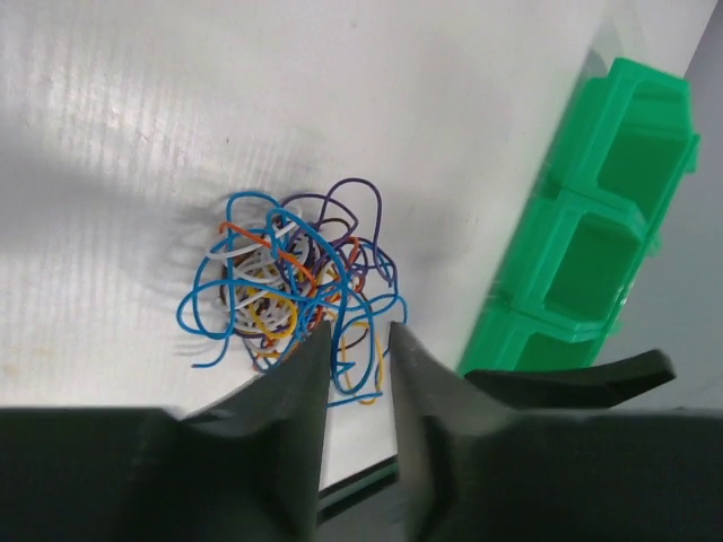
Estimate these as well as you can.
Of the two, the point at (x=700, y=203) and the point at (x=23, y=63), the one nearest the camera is the point at (x=23, y=63).
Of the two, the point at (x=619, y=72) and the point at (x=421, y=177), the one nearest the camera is the point at (x=421, y=177).
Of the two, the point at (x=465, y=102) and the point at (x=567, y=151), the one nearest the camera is the point at (x=465, y=102).
